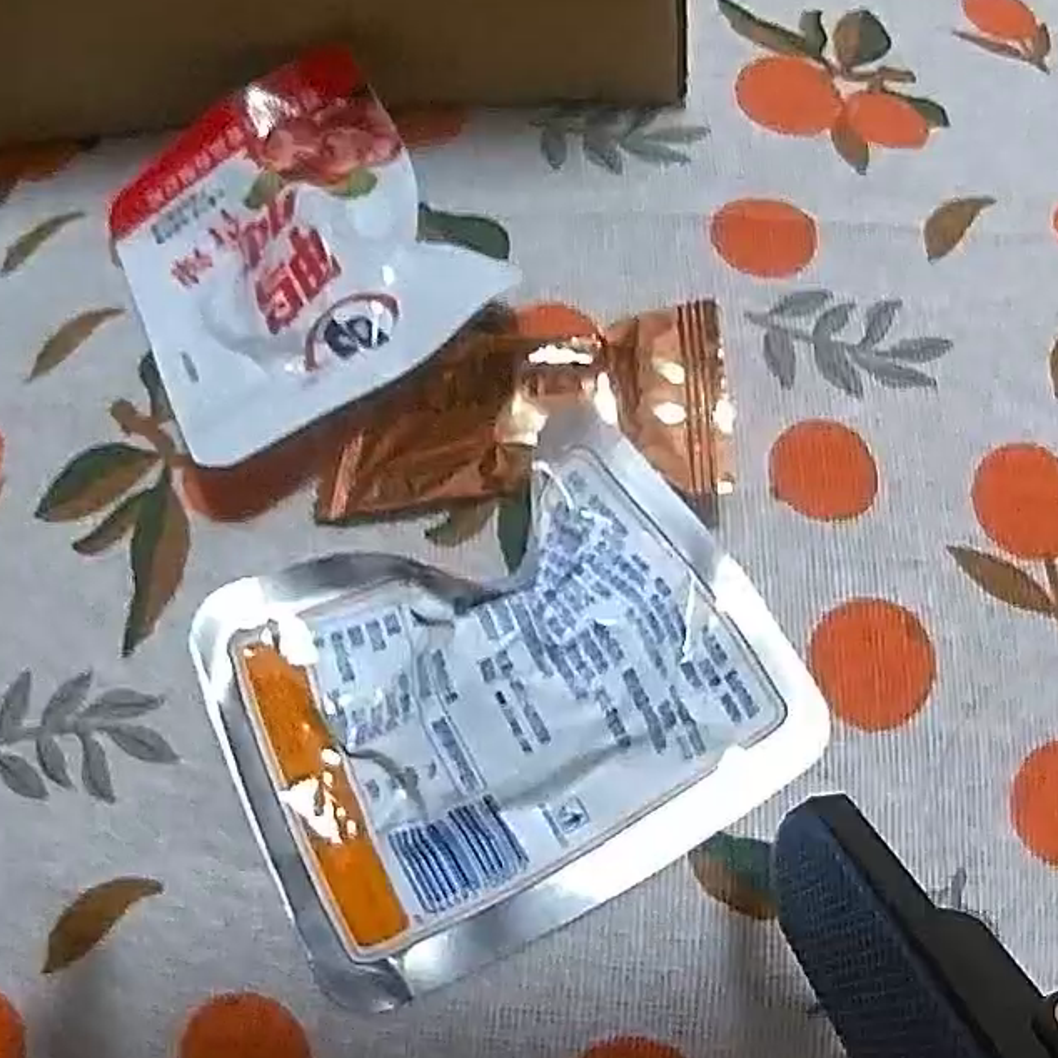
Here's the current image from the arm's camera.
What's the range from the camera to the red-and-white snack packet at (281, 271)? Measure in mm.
I'd say 190 mm.
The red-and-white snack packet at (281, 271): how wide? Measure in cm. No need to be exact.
Maybe 7 cm.
